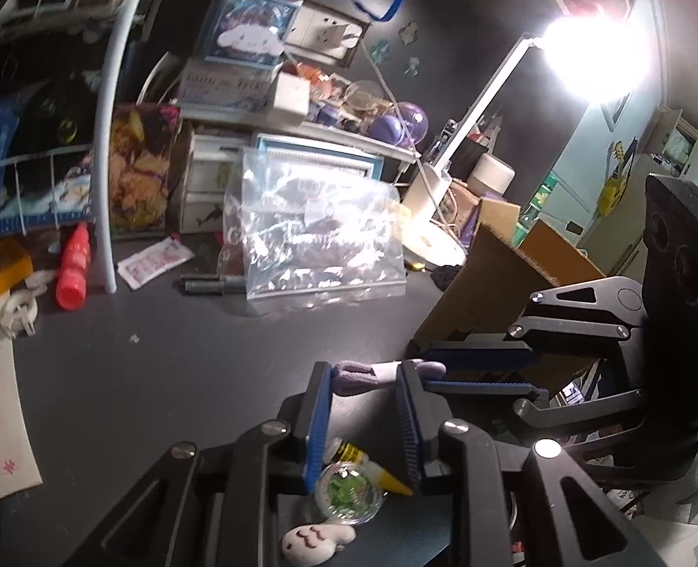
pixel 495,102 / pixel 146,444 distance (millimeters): 830
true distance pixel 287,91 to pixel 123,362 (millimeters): 306
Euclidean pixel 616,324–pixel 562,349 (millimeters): 35
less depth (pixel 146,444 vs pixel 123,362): pixel 146,444
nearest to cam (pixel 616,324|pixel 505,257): pixel 616,324
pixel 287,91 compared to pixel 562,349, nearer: pixel 562,349
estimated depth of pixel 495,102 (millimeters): 569
